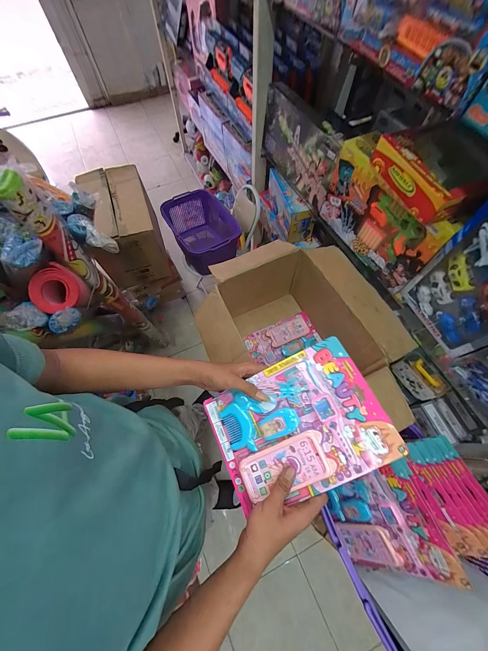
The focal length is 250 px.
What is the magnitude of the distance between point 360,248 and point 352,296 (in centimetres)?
19.1

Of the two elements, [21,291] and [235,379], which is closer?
[235,379]

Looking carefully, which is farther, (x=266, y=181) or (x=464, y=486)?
(x=266, y=181)

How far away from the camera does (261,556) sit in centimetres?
33.7

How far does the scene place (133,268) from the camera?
1.183 m

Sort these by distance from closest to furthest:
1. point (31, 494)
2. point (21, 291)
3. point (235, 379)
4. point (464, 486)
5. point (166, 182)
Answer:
point (31, 494) < point (235, 379) < point (464, 486) < point (21, 291) < point (166, 182)

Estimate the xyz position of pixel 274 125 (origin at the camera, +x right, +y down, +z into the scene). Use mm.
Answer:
(111, -723, 892)

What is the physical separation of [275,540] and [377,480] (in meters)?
0.295

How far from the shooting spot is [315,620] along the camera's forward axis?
1055mm

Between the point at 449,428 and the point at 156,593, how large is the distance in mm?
852

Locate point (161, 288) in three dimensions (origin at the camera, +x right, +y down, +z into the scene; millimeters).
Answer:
(-475, -214, 1412)

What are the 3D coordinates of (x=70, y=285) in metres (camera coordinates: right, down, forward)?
(-0.497, -0.114, 0.707)

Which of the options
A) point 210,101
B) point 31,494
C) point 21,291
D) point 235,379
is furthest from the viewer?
point 210,101

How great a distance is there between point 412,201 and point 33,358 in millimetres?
748

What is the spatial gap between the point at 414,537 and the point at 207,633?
0.407m

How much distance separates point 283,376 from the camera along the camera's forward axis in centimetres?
44.6

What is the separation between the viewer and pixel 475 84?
0.364 metres

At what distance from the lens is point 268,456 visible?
1.350ft

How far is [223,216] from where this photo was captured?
1455mm

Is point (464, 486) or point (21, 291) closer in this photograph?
point (464, 486)

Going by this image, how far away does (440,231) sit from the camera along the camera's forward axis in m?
0.542

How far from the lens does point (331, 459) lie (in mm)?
388

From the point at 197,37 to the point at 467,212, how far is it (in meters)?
1.410
